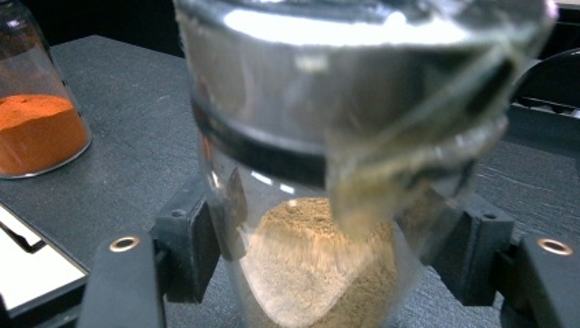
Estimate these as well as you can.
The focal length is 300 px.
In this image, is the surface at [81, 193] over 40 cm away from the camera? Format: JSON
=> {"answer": false}
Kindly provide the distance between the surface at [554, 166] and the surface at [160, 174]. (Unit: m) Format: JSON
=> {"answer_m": 0.348}
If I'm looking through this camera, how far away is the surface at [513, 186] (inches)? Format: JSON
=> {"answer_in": 9.4}
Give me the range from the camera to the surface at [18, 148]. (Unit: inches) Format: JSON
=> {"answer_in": 9.9}
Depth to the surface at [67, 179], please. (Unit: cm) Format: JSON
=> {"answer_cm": 26.4}
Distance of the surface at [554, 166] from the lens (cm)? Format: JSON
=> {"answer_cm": 25.8}
